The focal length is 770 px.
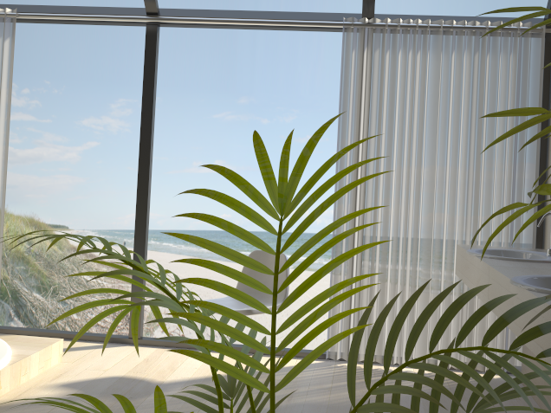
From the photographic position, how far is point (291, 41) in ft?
49.3

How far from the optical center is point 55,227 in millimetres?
14428

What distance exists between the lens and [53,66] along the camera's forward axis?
1422cm

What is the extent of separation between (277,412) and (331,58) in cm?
1199

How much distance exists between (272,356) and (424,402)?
10.5 feet

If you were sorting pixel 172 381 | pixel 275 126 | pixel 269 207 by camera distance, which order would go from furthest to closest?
pixel 275 126 → pixel 172 381 → pixel 269 207

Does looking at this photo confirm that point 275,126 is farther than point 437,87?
Yes

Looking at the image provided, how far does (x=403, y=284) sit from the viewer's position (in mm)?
4605

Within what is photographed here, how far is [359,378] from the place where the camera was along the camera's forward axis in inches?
172

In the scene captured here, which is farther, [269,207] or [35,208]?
[35,208]

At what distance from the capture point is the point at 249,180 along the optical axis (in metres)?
15.1

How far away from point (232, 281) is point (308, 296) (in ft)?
5.00

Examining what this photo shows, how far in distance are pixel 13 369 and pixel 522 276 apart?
8.08 feet

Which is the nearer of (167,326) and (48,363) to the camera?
(48,363)

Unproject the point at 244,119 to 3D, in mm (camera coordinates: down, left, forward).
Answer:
(-1717, 608, 15102)

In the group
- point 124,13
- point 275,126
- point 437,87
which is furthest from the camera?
point 275,126

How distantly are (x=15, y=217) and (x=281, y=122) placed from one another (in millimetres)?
5313

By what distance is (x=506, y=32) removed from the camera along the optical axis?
451 centimetres

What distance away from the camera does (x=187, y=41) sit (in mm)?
14942

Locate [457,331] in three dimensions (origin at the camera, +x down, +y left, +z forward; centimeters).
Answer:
(74, -108, 459)

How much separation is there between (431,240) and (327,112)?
34.9ft

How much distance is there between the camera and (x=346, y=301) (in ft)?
15.4

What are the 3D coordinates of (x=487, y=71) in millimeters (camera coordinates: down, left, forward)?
(-804, -1260, 4521)
